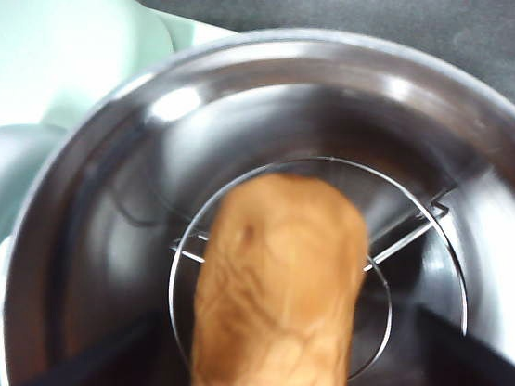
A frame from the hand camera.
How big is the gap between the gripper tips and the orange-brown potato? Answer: The fingertips are 1.9 cm from the orange-brown potato.
